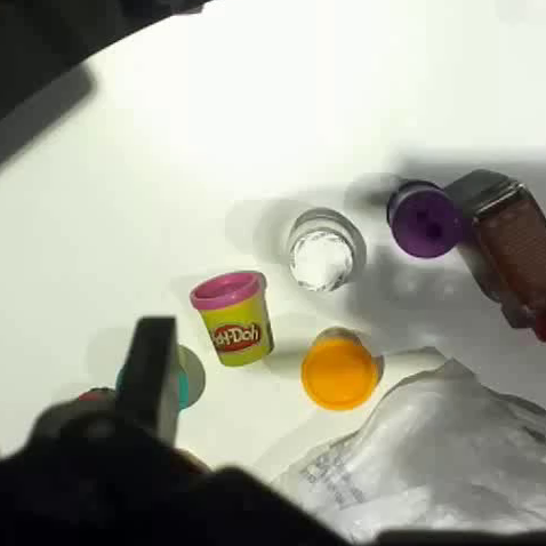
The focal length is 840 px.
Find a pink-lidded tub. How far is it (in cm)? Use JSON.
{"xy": [234, 320], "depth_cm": 57.8}
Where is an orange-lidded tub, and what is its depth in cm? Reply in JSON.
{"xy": [340, 371], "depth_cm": 56.0}
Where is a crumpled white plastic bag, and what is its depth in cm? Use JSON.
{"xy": [472, 456], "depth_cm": 60.5}
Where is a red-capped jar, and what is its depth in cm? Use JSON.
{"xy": [521, 255], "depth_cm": 54.6}
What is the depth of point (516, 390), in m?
0.609
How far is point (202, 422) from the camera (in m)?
0.640
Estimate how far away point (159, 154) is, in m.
0.609
